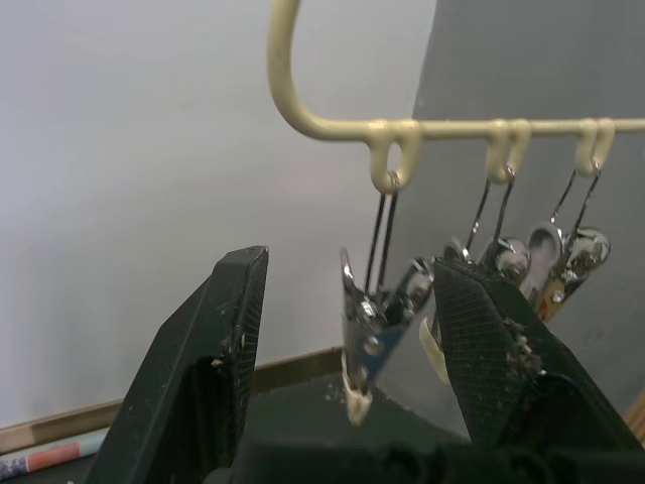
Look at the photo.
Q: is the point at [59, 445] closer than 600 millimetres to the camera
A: no
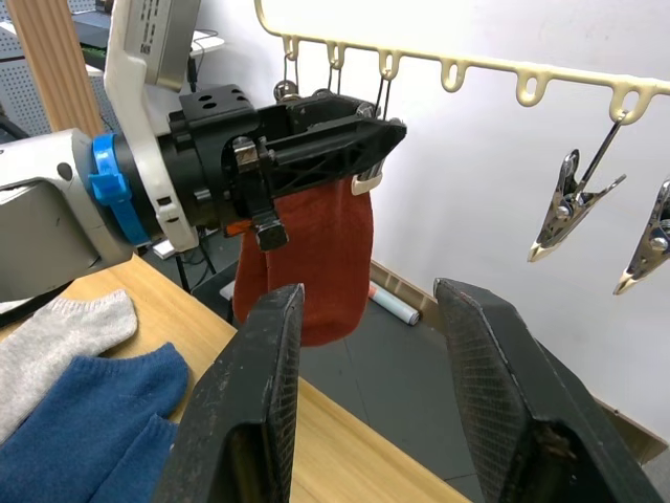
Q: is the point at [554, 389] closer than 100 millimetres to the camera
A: yes
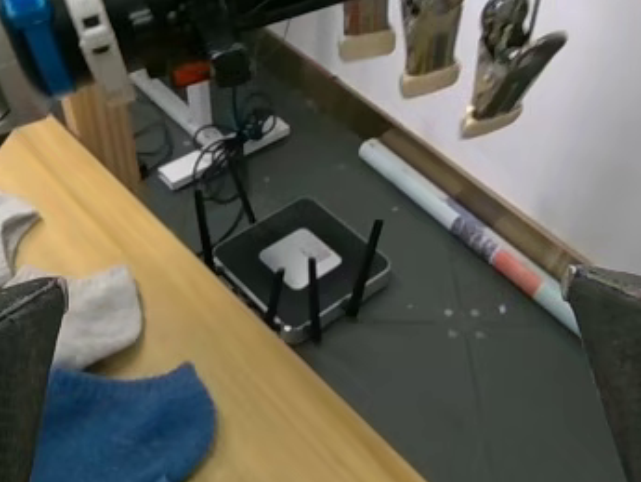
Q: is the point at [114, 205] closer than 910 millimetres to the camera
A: yes
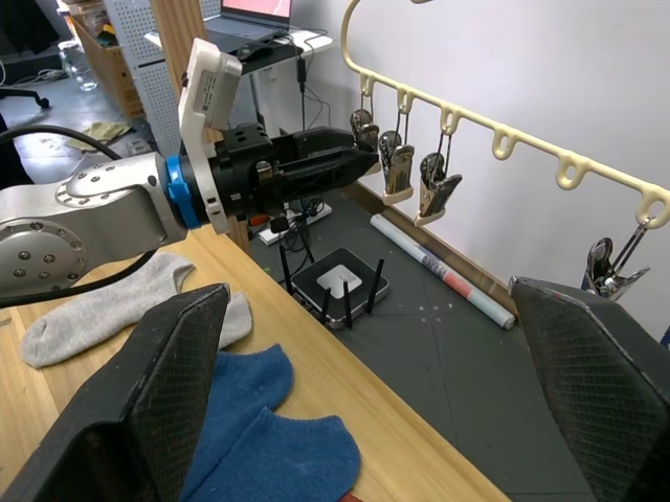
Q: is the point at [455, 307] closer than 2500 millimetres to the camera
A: yes
